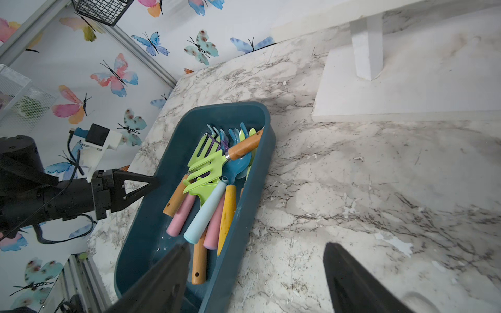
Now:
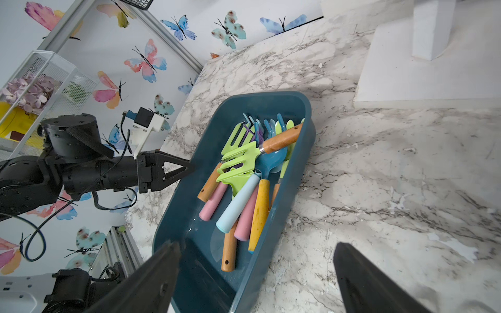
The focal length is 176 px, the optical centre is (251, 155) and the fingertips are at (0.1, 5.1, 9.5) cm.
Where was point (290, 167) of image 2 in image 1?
[253, 171]
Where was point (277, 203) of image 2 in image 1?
[241, 204]
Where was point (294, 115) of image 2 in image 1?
[256, 124]
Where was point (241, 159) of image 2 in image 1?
[208, 168]
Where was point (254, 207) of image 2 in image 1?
[221, 213]
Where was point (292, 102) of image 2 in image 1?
[253, 111]
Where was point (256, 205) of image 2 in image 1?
[223, 210]
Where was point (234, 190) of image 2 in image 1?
[201, 200]
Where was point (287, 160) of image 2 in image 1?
[250, 165]
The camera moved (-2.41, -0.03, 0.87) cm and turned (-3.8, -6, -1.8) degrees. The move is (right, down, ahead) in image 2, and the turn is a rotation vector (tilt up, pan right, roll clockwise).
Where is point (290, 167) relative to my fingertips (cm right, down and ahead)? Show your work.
In image 1: (253, 171)
Lens distortion: small
Corrected for the turn = (253, 171) rotated by (3.8, 6, 1.8) degrees = (271, 160)
Parallax in x = 271 - 290 = -19 px
Pixels from centre = 271 - 251 = 20 px
Depth = (focal length * move right - pixels from centre * move ahead) / parallax = (176 * (-2.41) - 20 * 0.87) / (-19) = (-424.16 - 17.4) / (-19) = -441.56 / (-19) = 23.2 cm
Right of the camera = (x - centre x) * depth / focal length = (290 - 251) * 23.2 / 176 = 5.1 cm
Down from the camera = (y - centre y) * depth / focal length = (167 - 155) * 23.2 / 176 = 1.6 cm
Offset = (right, down, depth) - fingertips = (5.1, 1.6, 23.2) - (0.1, 5.1, 9.5) = (5.0, -3.5, 13.7) cm
Would the fingertips close on that exact spot? no
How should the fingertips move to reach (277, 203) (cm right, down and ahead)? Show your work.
In image 1: (241, 204)
Lens distortion: small
Corrected for the turn = (241, 204) rotated by (3.8, 6, 1.8) degrees = (258, 192)
Parallax in x = 258 - 277 = -19 px
Pixels from centre = 258 - 251 = 7 px
Depth = (focal length * move right - pixels from centre * move ahead) / parallax = (176 * (-2.41) - 7 * 0.87) / (-19) = (-424.16 - 6.09) / (-19) = -430.25 / (-19) = 22.6 cm
Right of the camera: about 3.4 cm
Down from the camera: about 5.8 cm
Offset = (right, down, depth) - fingertips = (3.4, 5.8, 22.6) - (0.1, 5.1, 9.5) = (3.3, 0.7, 13.1) cm
Would the fingertips close on that exact spot? no
